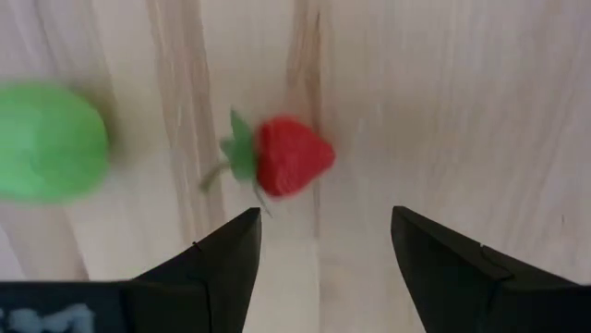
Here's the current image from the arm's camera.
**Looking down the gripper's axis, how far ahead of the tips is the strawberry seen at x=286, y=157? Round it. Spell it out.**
One centimetre.

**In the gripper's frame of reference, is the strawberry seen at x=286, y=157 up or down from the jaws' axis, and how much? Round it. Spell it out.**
Two centimetres up.

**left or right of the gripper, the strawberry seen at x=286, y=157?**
Left.

